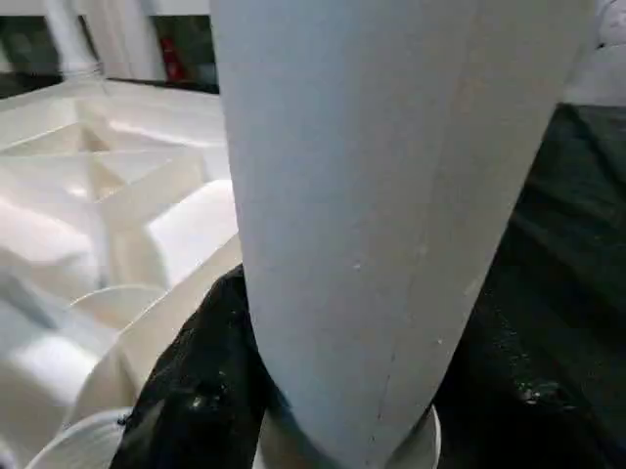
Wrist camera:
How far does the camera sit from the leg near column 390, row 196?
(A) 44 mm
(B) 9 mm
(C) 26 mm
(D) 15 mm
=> A
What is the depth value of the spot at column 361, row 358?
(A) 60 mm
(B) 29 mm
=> A
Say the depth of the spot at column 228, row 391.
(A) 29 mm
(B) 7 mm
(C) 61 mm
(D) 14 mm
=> C
